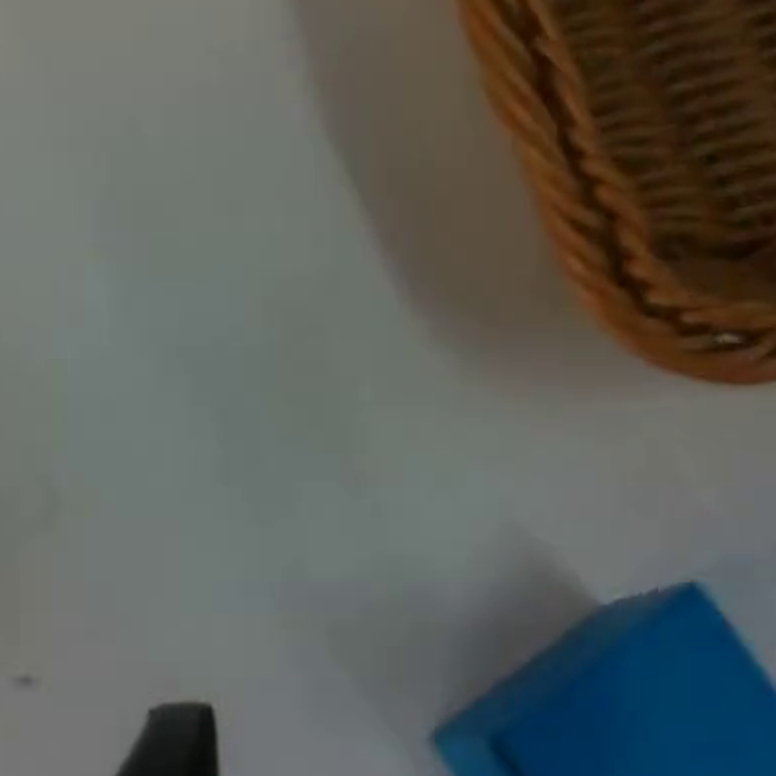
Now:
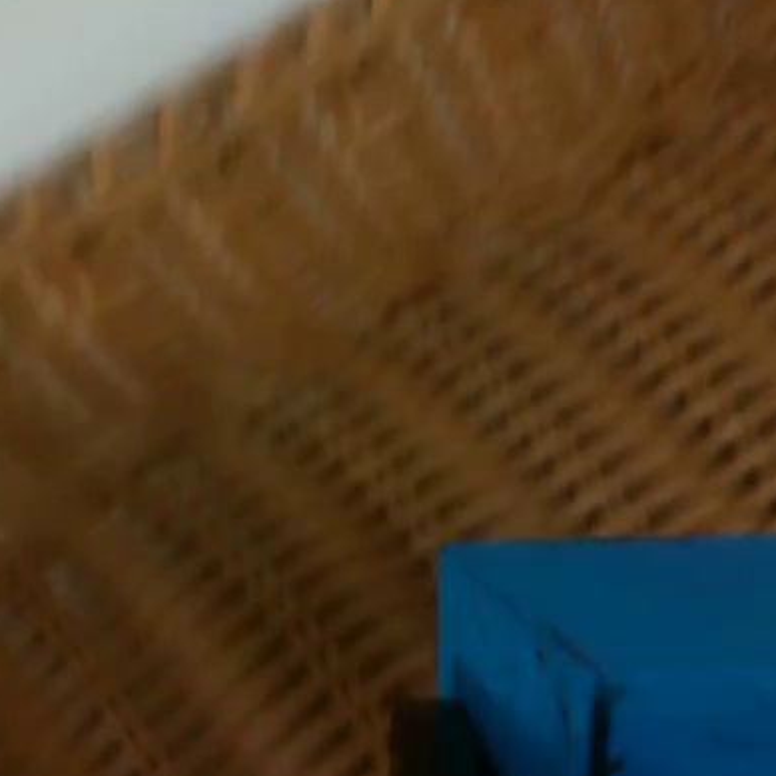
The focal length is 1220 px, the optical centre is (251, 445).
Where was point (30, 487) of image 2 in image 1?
out of view
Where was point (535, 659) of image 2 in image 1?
on the gripper
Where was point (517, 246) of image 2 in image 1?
out of view
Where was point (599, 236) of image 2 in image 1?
out of view
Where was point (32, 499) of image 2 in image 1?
out of view
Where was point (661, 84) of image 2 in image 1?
out of view
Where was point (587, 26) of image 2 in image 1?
out of view
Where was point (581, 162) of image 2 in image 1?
out of view
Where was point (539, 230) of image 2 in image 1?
out of view
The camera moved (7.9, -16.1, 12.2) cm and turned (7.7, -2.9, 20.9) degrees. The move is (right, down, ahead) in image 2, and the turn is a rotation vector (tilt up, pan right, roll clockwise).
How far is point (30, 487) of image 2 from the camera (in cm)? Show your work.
Match in image 1: out of view, so can't triangulate
Depth by eye ≈ 20.0 cm
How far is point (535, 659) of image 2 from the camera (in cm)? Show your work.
Match in image 1: it moves with the camera, so can't triangulate
Depth by eye ≈ 9.5 cm
